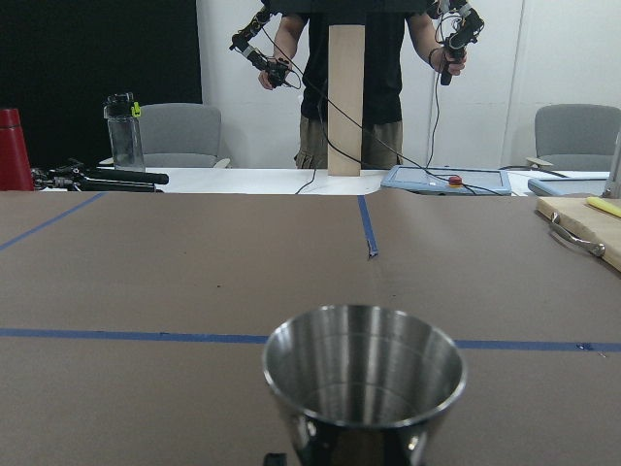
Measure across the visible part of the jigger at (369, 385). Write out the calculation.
Actual span ≈ 4.9 cm
Endpoints: (269, 385), (464, 385)
Span in pixels = 464 - 269 = 195 px
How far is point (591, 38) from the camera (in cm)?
235.8
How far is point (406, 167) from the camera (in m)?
1.248
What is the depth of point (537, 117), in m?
2.264
